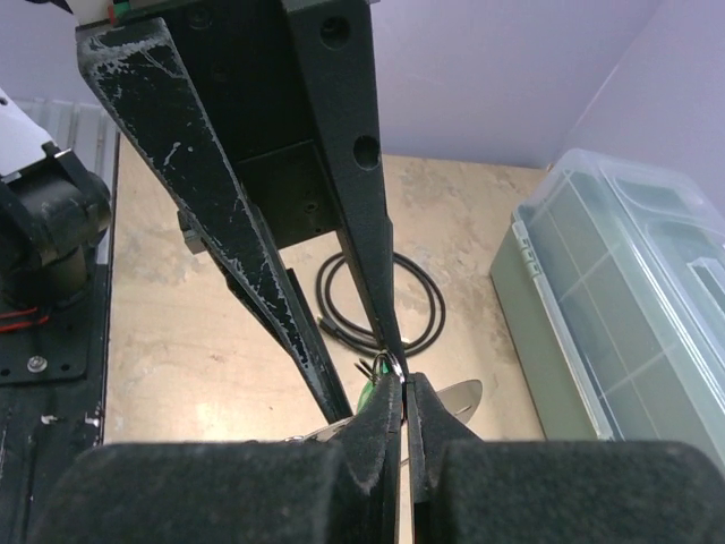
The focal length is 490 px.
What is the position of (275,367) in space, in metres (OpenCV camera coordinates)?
(-0.085, 0.095, 0.499)

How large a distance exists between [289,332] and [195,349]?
373mm

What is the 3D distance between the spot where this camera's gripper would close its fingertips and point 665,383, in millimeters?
331

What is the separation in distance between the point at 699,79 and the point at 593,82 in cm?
18.2

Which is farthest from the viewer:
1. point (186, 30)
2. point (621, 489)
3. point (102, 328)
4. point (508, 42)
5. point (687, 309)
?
point (508, 42)

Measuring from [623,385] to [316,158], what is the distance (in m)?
0.380

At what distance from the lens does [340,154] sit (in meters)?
0.140

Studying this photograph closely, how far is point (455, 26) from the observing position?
0.680 m

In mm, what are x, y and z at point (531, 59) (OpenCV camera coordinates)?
(266, -334, 750)

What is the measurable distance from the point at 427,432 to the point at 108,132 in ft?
2.223

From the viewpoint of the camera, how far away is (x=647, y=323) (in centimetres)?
39.9

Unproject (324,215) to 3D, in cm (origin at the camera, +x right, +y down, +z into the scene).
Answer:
(-1.2, -1.8, 16.5)

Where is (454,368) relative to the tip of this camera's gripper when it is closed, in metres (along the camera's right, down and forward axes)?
(0.092, 0.082, 0.404)

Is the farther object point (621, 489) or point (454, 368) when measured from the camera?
point (454, 368)

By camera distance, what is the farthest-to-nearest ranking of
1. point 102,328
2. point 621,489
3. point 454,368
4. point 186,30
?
point 454,368, point 102,328, point 186,30, point 621,489

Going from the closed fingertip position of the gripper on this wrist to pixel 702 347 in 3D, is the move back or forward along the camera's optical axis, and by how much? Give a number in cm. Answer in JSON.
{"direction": "forward", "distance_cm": 21.6}

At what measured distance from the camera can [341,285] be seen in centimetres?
59.1

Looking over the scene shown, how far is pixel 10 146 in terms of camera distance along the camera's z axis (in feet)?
1.212

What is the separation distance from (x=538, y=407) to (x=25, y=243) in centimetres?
49.7

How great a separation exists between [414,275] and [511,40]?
39.4 cm

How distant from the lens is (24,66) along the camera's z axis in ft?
2.059

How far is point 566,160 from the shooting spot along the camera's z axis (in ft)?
1.733

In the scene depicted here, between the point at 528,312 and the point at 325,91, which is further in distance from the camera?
the point at 528,312

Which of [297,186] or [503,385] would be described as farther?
[503,385]

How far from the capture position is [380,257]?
150 mm

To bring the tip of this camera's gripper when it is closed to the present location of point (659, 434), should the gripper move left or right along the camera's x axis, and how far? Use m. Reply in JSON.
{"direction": "right", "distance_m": 0.227}

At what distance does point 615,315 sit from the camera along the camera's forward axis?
43.0cm
